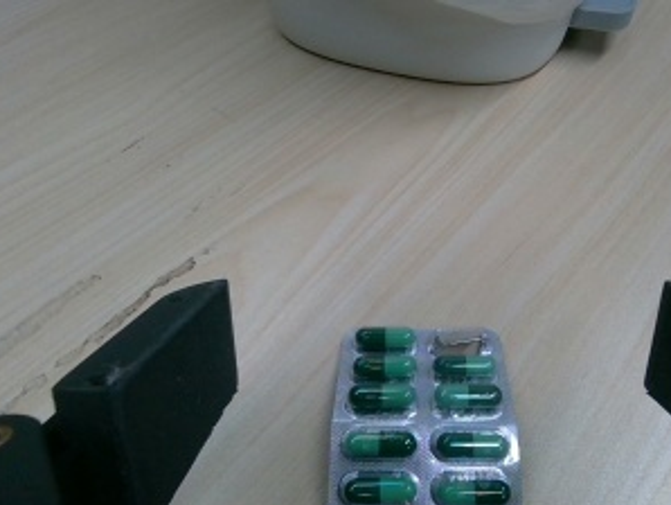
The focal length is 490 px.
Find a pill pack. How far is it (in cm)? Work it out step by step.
Position in the image: (424, 433)
Edge pixels: (332, 433), (516, 433)
Apparent size = 516 - 332 = 184 px
True size: about 5.9 cm
Depth = focal length * true size / apparent size = 490 * 5.9 / 184 = 15.7 cm
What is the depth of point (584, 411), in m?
0.17
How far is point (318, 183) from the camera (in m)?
0.23
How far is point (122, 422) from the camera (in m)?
0.06
